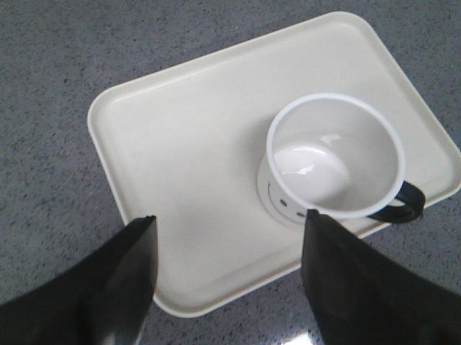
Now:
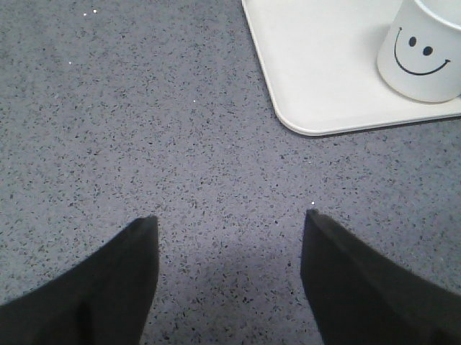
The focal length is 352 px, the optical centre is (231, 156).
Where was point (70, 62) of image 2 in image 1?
out of view
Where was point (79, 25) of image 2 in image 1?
out of view
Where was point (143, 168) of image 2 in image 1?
out of view
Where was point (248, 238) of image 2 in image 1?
out of view
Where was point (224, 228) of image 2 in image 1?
out of view
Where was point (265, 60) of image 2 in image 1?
[131, 210]
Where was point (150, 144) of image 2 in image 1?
out of view
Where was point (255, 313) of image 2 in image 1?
out of view
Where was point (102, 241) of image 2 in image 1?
out of view
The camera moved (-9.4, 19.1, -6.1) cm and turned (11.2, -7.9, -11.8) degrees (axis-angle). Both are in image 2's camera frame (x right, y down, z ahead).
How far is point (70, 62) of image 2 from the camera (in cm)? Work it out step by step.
In image 1: out of view, so can't triangulate
Depth ≈ 35.6 cm
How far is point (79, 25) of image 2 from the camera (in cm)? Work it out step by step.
In image 1: out of view, so can't triangulate
Depth ≈ 38.5 cm
